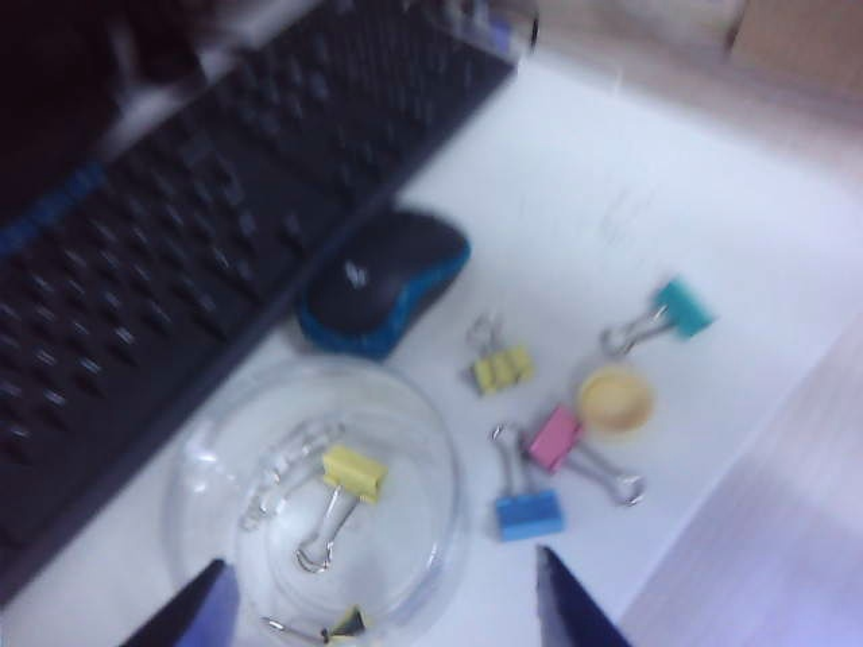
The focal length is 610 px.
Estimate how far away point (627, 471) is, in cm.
26.0
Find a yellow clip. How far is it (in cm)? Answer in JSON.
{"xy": [352, 471], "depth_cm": 25.6}
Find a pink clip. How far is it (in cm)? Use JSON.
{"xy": [558, 434], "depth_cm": 26.2}
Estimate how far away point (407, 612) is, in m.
0.239
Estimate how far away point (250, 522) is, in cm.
26.1
